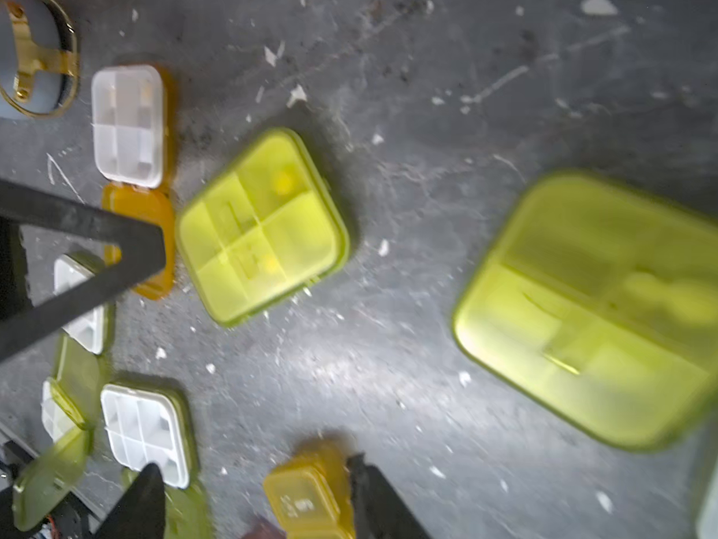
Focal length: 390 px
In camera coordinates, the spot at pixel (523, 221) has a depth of 5.9 inches.
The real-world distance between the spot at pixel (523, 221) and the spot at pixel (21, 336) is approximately 6.5 inches.
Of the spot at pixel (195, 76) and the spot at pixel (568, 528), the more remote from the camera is the spot at pixel (195, 76).
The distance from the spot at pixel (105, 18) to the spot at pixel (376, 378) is 10.9 inches.
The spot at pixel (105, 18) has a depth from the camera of 9.0 inches.
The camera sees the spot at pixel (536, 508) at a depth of 7.4 inches.
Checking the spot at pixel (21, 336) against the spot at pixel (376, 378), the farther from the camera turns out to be the spot at pixel (376, 378).
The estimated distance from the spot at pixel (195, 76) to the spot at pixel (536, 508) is 10.3 inches.
